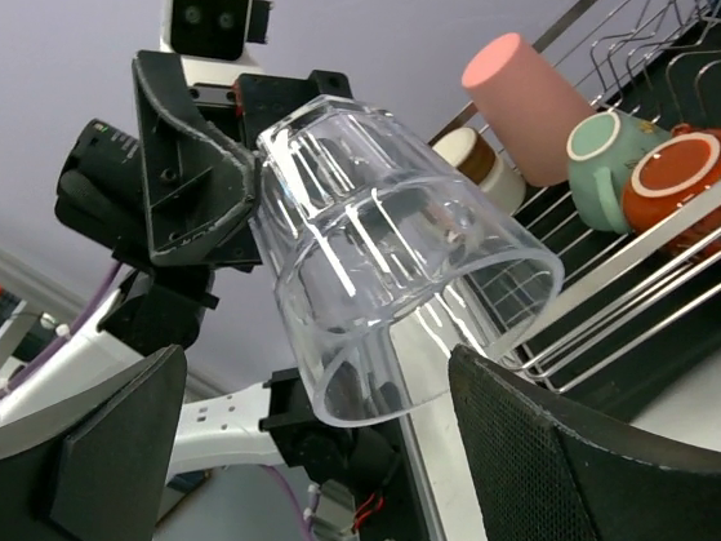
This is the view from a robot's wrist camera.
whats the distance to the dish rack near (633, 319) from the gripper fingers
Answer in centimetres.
Around 28.7 cm

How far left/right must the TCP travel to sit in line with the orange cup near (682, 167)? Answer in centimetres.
Right 22.6 cm

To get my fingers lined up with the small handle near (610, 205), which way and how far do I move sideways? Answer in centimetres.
Right 21.1 cm

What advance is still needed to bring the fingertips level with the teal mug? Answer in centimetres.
Around 23.7 cm

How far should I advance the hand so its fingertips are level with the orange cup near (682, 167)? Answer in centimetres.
Around 17.4 cm

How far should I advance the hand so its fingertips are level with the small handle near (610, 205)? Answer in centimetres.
Around 19.5 cm

